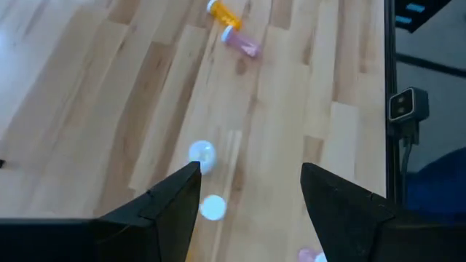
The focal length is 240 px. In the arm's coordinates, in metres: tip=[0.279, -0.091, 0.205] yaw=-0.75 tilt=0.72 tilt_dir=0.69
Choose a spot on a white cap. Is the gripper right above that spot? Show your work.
White cap: pixel (212, 207)
Going straight down, the gripper lands at: (224, 205)
Offset right in the picture ≈ -0.016 m
Offset up in the picture ≈ -0.006 m
Picture right, in the arm's axes = (cos(yaw), sin(yaw)) = (cos(-0.75), sin(-0.75)) = (0.732, -0.682)
Picture up, in the arm's axes = (-sin(yaw), cos(yaw)) = (0.682, 0.732)
Move = offset right * picture right + offset up * picture up = -0.016 * (0.732, -0.682) + (-0.006) * (0.682, 0.732) = (-0.016, 0.007) m
Goal = tip + move = (0.279, -0.091) + (-0.016, 0.007) = (0.263, -0.084) m
Distance to move = sqrt((-0.016)^2 + 0.007^2) = 0.017 m
Lined up (within 0.02 m)? 0.017 < 0.02, so yes
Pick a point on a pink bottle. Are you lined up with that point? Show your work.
Pink bottle: pixel (234, 38)
Going straight down, the gripper lands at: (224, 205)
Offset right in the picture ≈ 0.011 m
Offset up in the picture ≈ 0.264 m
Picture right, in the arm's axes = (cos(yaw), sin(yaw)) = (cos(-0.75), sin(-0.75)) = (0.732, -0.682)
Picture up, in the arm's axes = (-sin(yaw), cos(yaw)) = (0.682, 0.732)
Move = offset right * picture right + offset up * picture up = 0.011 * (0.732, -0.682) + 0.264 * (0.682, 0.732) = (0.188, 0.186) m
Goal = tip + move = (0.279, -0.091) + (0.188, 0.186) = (0.467, 0.095) m
Distance to move = sqrt(0.188^2 + 0.186^2) = 0.264 m
Lined up (within 0.02 m)? 0.264 >= 0.02, so no
